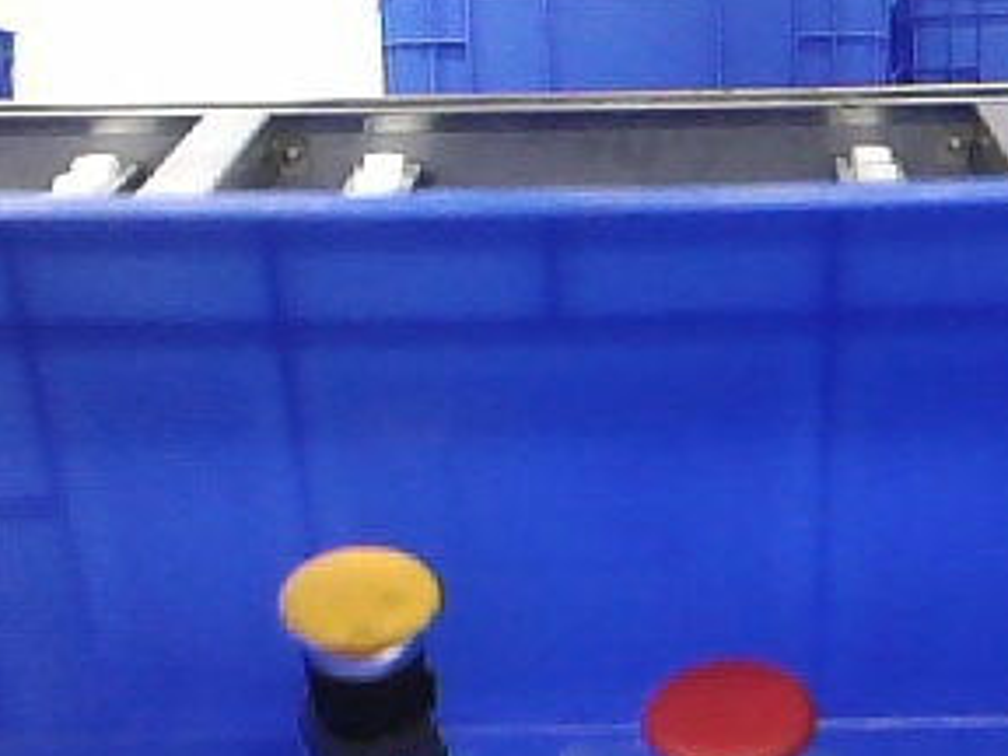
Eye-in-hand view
### If this photo were mirrored by mistake, on which side of the yellow button at pixel (362, 610) would the red button at pixel (726, 726) appear, right or left?
left

### When a scanner sweeps this picture from top to bottom, does it reach the red button at pixel (726, 726) earlier than the yellow button at pixel (362, 610)?
no

### Which horizontal direction in the camera image points from the red button at pixel (726, 726) toward the yellow button at pixel (362, 610): right or left?
left

### If the photo is rotated 90 degrees clockwise, which ends up farther right: the yellow button at pixel (362, 610) or the red button at pixel (726, 726)?
the yellow button

